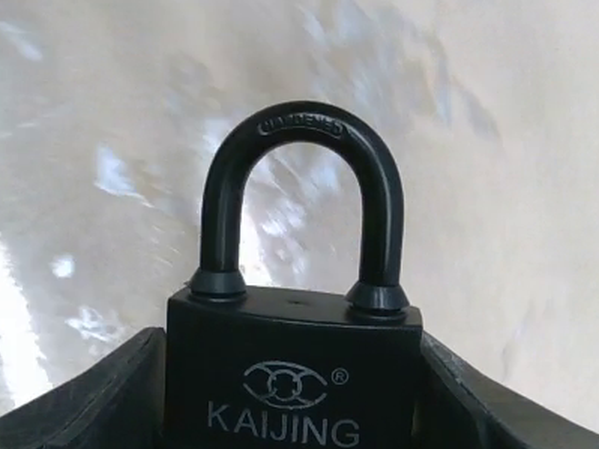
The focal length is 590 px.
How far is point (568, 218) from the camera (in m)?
0.33
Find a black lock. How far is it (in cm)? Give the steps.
Position in the image: (291, 388)
Endpoints: (169, 311), (420, 332)
Size in the image = sqrt((420 - 169)^2 + (332 - 311)^2) = 252 px
Real size: about 5.0 cm
Distance from the camera = focal length * real size / size in the image = 590 * 5.0 / 252 = 11.7 cm
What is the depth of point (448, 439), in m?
0.11
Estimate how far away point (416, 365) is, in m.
0.12
